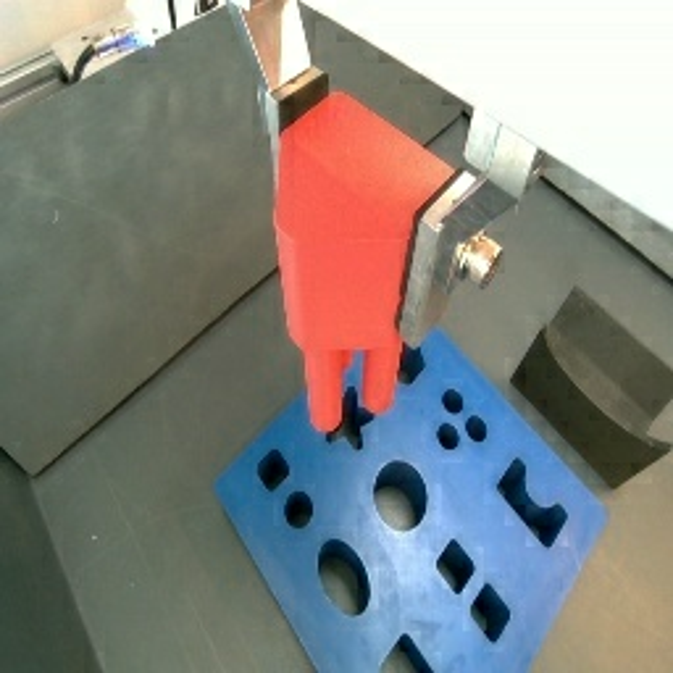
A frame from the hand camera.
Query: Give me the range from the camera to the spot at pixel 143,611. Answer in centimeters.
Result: 34.3 cm
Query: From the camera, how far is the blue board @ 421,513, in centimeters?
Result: 35.0 cm
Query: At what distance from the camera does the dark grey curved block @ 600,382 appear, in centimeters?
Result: 43.4 cm
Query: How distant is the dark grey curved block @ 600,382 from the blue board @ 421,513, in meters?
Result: 0.239 m
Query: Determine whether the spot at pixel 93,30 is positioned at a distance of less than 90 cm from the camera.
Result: yes
